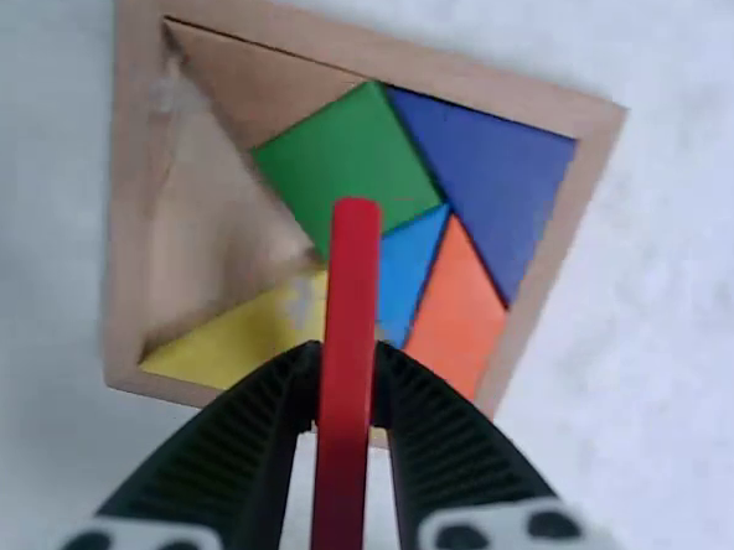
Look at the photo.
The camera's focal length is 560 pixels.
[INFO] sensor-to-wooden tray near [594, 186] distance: 14.3 centimetres.
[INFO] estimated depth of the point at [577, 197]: 14.4 centimetres.
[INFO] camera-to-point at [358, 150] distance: 13.9 centimetres.
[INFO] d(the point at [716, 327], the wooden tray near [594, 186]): 6.6 centimetres.
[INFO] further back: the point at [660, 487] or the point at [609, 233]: The point at [660, 487].
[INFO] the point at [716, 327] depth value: 16.9 centimetres.
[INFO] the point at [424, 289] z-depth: 15.4 centimetres.
